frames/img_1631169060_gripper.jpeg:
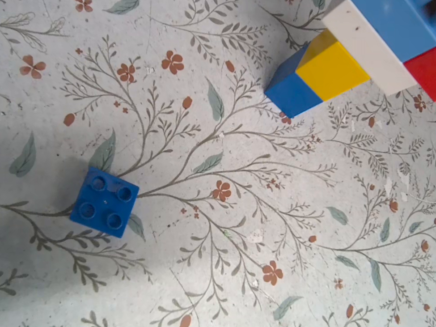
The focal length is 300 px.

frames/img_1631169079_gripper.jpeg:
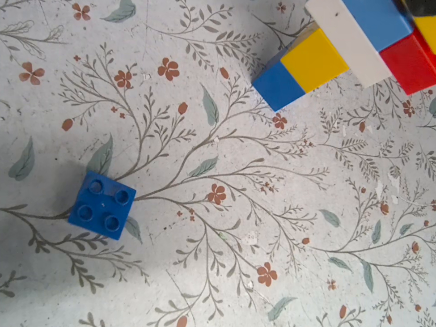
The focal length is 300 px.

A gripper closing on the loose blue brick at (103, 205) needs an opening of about 32 millimeters.
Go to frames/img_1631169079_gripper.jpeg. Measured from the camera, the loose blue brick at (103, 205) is 180 millimeters away.
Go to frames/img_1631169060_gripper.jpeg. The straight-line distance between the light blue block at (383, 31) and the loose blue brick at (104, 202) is 175 millimeters.
